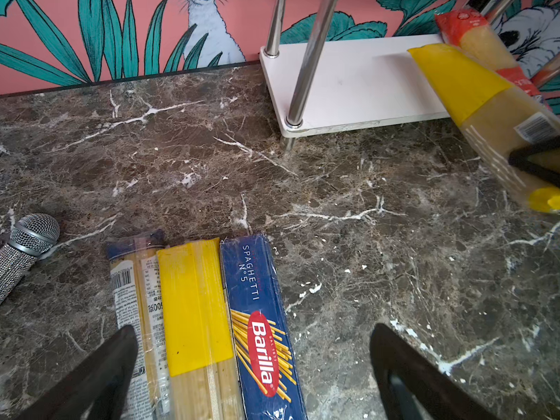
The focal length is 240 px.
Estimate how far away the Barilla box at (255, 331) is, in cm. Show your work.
True span: about 6.7 cm
Opposite edges: (233, 336), (286, 325)
Apparent span = sqrt((286 - 233)^2 + (336 - 325)^2) = 54 px
Distance from the camera = focal length * true span / apparent span = 240 * 6.7 / 54 = 29.8 cm
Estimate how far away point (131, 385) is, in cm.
26.5
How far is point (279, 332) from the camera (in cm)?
29.8
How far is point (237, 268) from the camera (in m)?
0.320
